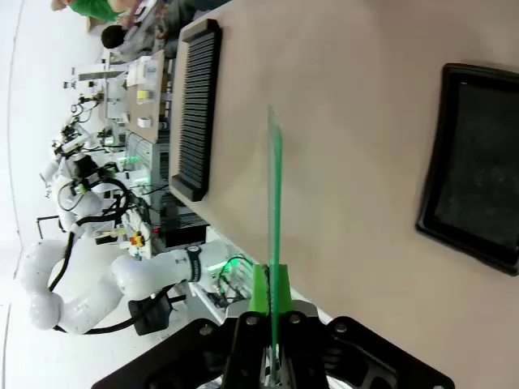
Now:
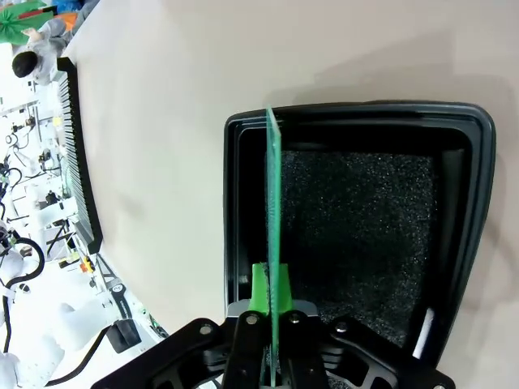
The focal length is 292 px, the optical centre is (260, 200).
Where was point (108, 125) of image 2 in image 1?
[270, 77]
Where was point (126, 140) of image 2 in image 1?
[297, 88]
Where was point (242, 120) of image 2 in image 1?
[451, 67]
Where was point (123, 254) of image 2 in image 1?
[241, 198]
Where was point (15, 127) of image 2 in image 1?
[82, 98]
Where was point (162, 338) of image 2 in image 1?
[219, 310]
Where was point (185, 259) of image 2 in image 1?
[346, 181]
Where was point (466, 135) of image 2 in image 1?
out of view
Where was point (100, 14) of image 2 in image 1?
out of view
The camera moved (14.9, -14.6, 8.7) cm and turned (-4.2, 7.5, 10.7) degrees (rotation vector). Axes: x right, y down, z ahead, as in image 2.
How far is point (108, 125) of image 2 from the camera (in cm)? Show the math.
Same point in image 1: (270, 77)
Lens distortion: too large to triangulate
Depth by eye ≈ 41.5 cm
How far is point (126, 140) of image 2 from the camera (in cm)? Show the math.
Same point in image 1: (297, 88)
Lens distortion: too large to triangulate
Depth by eye ≈ 37.0 cm
